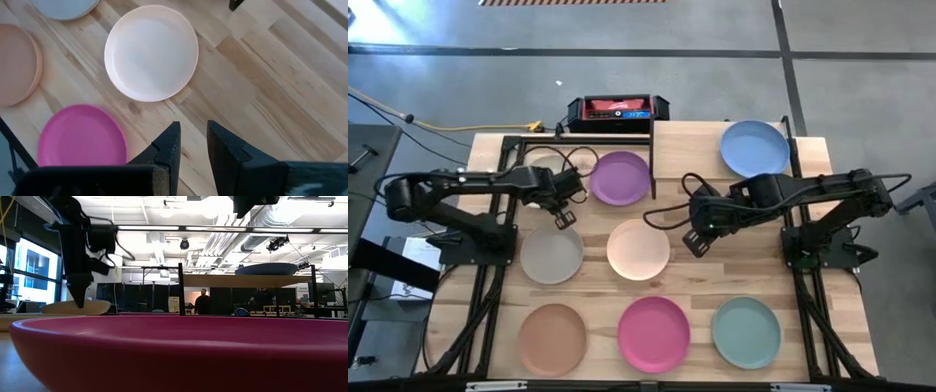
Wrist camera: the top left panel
How far to go forward till I'm level with the peach plate at pixel (151, 52)?
A: 136 mm
B: 1087 mm
C: 272 mm
D: 543 mm
C: 272 mm
How far across, left or right, is the peach plate at pixel (151, 52) from the jaws?
A: left 64 mm
B: right 64 mm
A: left 64 mm
Vertically, in the tool's frame, how far is it from the tool tip's line to the peach plate at pixel (151, 52)? Give it in mm.
up 18 mm
